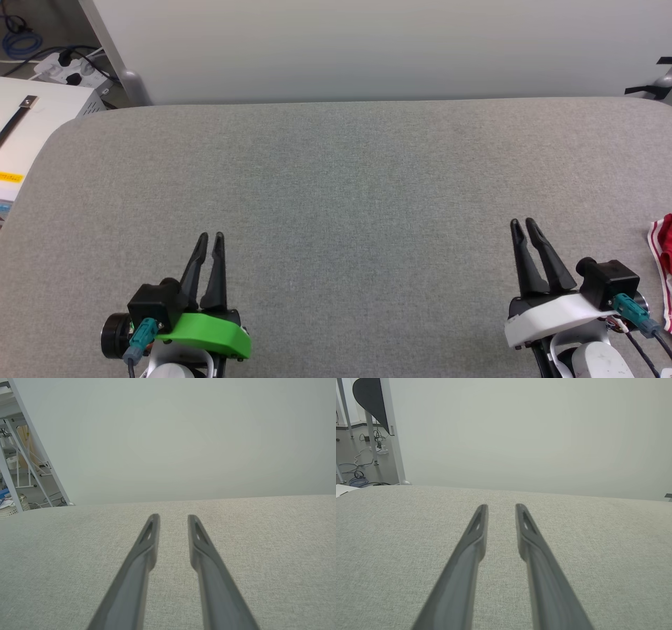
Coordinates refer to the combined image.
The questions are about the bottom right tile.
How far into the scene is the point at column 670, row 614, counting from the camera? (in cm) Close to 21.5 cm.
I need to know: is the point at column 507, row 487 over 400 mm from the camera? Yes
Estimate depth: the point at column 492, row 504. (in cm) About 37.5 cm.
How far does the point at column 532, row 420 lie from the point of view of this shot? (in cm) Looks like 57.1 cm.
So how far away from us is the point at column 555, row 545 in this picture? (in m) Somewhere near 0.288 m.
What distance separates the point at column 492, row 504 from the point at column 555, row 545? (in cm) I get 15.6 cm.
